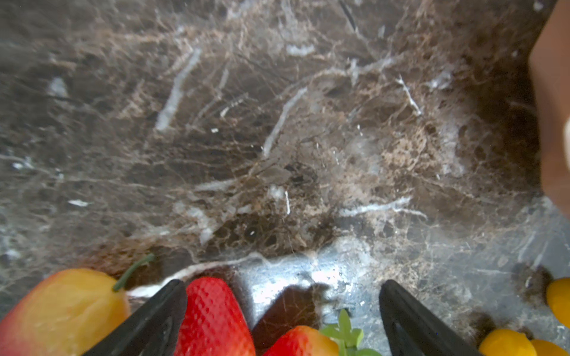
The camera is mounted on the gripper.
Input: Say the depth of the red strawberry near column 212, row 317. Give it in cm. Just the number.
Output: 9.4
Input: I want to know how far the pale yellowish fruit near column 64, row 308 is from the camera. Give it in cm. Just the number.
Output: 7.8
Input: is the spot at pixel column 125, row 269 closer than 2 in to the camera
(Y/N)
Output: N.
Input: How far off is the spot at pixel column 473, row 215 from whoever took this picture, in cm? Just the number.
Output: 13.6
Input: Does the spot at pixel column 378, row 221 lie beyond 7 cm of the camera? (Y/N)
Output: Y.
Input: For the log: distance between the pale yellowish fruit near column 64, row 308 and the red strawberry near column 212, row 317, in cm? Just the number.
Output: 5.7
